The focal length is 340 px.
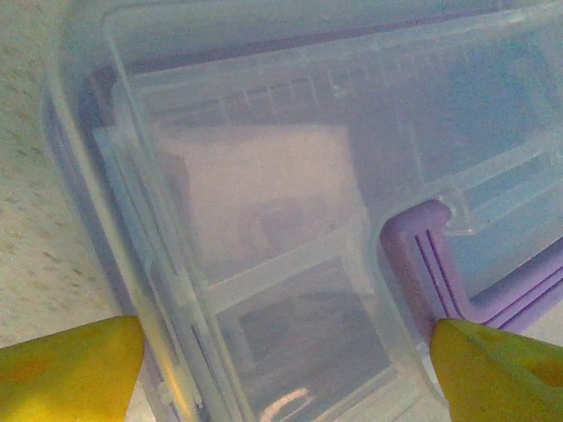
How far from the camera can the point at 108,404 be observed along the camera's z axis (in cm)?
7.7

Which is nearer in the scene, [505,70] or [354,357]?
[354,357]

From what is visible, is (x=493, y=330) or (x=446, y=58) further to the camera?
(x=446, y=58)

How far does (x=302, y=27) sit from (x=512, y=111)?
0.723 ft

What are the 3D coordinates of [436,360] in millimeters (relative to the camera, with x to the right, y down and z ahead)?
(41, 40, 90)

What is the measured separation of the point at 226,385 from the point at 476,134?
0.276 m

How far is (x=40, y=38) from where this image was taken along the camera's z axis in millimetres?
152

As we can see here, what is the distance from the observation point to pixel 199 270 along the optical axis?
188 millimetres

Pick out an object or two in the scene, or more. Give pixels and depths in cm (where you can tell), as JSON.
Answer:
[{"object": "purple handle", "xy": [440, 264]}, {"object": "case", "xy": [290, 202], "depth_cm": 21.8}]

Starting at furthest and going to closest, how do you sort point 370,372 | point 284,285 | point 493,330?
point 370,372
point 284,285
point 493,330

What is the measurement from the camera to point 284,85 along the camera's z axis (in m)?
0.216

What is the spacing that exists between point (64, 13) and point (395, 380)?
0.291 m

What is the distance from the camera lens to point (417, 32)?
0.266m

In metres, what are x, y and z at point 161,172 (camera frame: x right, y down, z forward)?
(-0.064, -0.020, 0.181)

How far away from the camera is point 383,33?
25.2cm

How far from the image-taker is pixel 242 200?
203mm

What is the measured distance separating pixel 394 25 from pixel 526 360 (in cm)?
25.6

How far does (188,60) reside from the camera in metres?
0.188
